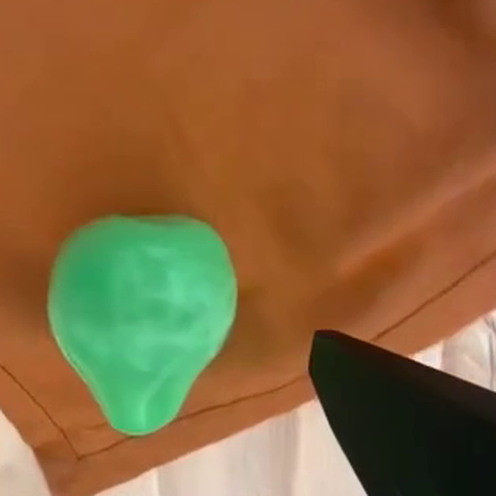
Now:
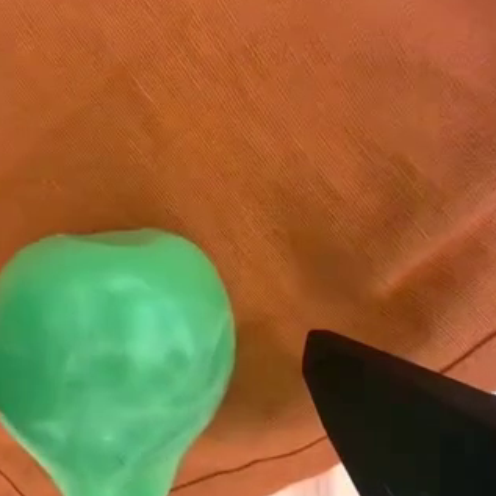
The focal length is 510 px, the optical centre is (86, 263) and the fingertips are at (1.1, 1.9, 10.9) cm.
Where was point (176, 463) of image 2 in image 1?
[189, 385]
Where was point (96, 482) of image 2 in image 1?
[131, 394]
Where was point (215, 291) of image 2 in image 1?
[225, 260]
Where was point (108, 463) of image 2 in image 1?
[142, 380]
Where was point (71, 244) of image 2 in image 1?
[126, 222]
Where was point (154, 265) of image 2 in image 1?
[184, 239]
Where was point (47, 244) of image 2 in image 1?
[109, 221]
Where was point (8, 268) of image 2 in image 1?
[76, 237]
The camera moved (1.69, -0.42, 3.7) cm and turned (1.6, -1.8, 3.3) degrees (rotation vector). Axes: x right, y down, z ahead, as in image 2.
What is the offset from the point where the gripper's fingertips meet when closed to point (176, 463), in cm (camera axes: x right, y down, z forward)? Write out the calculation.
Same point in image 1: (189, 385)
Lens distortion: small
Without the rotation = (189, 385) rotated by (-1.6, 1.8, -3.3) degrees = (214, 394)
Disparity in y = 394 - 463 = -69 px
Pixels from centre = 394 - 263 = 131 px
Depth = (focal length × move down - pixels from centre × move ahead) / disparity = (510 × (-0.42) - 131 × 3.7) / (-69) = (-214.2 - 484.7) / (-69) = -698.9 / (-69) = 10.1 cm
Right of the camera = (x - centre x) × depth / focal length = (176 - 86) × 10.1 / 510 = 1.8 cm
Down from the camera = (y - centre y) × depth / focal length = (463 - 263) × 10.1 / 510 = 4.0 cm
Offset = (right, down, depth) - fingertips = (1.8, 4.0, 10.1) - (1.1, 1.9, 10.9) = (0.7, 2.1, -0.8) cm
Would closing now pinch that exact spot? maybe
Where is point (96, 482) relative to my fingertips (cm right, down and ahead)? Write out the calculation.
Same point in image 1: (131, 394)
Lens distortion: small
Without the rotation = (131, 394) rotated by (-1.6, 1.8, -3.3) degrees = (156, 406)
Disparity in y = 406 - 482 = -76 px
Pixels from centre = 406 - 263 = 143 px
Depth = (focal length × move down - pixels from centre × move ahead) / disparity = (510 × (-0.42) - 143 × 3.7) / (-76) = (-214.2 - 529.1) / (-76) = -743.3 / (-76) = 9.8 cm
Right of the camera = (x - centre x) × depth / focal length = (96 - 86) × 9.8 / 510 = 0.2 cm
Down from the camera = (y - centre y) × depth / focal length = (482 - 263) × 9.8 / 510 = 4.2 cm
Offset = (right, down, depth) - fingertips = (0.2, 4.2, 9.8) - (1.1, 1.9, 10.9) = (-0.9, 2.3, -1.1) cm
Would closing now pinch that exact spot? no
